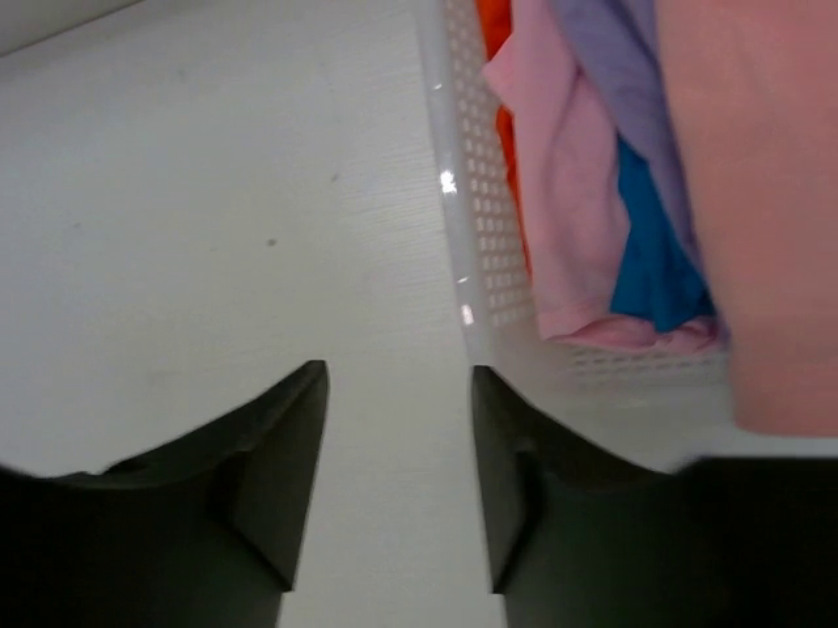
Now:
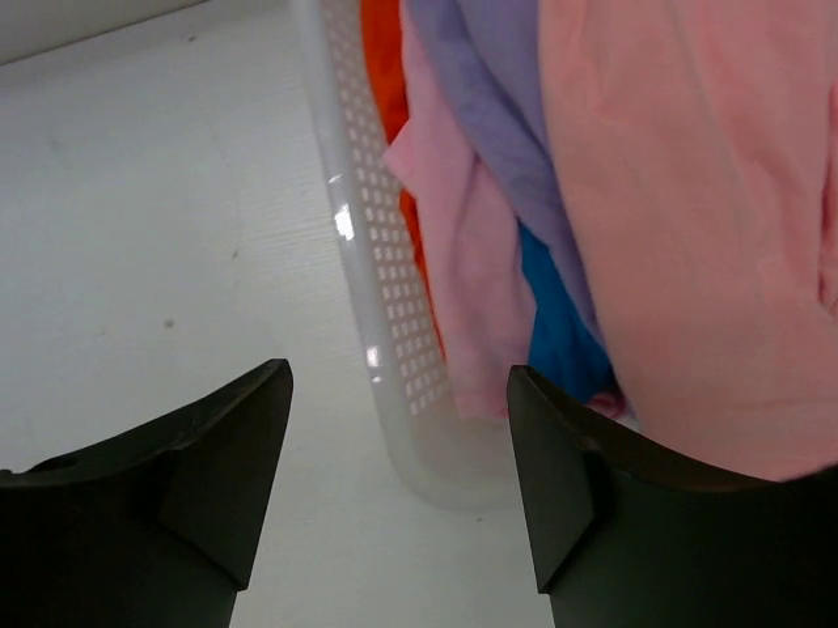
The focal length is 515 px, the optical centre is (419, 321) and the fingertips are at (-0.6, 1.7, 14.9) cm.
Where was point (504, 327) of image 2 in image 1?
[594, 247]
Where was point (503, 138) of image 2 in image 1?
[610, 46]
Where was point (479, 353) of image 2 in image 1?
[567, 271]
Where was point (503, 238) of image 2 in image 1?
[600, 152]
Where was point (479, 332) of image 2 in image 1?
[568, 251]
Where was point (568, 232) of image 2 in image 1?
[672, 144]
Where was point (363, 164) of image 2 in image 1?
[465, 95]
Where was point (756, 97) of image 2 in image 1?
out of view
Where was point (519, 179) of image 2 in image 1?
[622, 90]
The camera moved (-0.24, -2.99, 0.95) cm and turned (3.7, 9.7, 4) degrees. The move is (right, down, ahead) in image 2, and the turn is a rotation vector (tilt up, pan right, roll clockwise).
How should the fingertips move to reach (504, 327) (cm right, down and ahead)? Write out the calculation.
Same point in image 1: (594, 247)
Lens distortion: small
Without the rotation = (594, 247) rotated by (-3.7, -9.7, -4) degrees = (496, 275)
Disparity in y = 275 − 327 = -52 px
Pixels from centre = 275 − 321 = -46 px
Depth = (focal length × move down − pixels from centre × move ahead) / disparity = (515 × (-2.99) − (-46) × 0.95) / (-52) = (-1539.85 − (-43.7)) / (-52) = -1496.15 / (-52) = 28.8 cm
Right of the camera = (x − centre x) × depth / focal length = (504 − 419) × 28.8 / 515 = 4.8 cm
Down from the camera = (y − centre y) × depth / focal length = (327 − 321) × 28.8 / 515 = 0.3 cm
Offset = (right, down, depth) − fingertips = (4.8, 0.3, 28.8) − (-0.6, 1.7, 14.9) = (5.4, -1.4, 13.9) cm
Would closing now pinch that exact spot? no
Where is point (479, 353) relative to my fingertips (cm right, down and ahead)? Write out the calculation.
Same point in image 1: (567, 271)
Lens distortion: small
Without the rotation = (567, 271) rotated by (-3.7, -9.7, -4) degrees = (473, 299)
Disparity in y = 299 − 353 = -54 px
Pixels from centre = 299 − 321 = -22 px
Depth = (focal length × move down − pixels from centre × move ahead) / disparity = (515 × (-2.99) − (-22) × 0.95) / (-54) = (-1539.85 − (-20.9)) / (-54) = -1518.95 / (-54) = 28.1 cm
Right of the camera = (x − centre x) × depth / focal length = (479 − 419) × 28.1 / 515 = 3.3 cm
Down from the camera = (y − centre y) × depth / focal length = (353 − 321) × 28.1 / 515 = 1.7 cm
Offset = (right, down, depth) − fingertips = (3.3, 1.7, 28.1) − (-0.6, 1.7, 14.9) = (3.9, 0.0, 13.2) cm
Would closing now pinch that exact spot? no
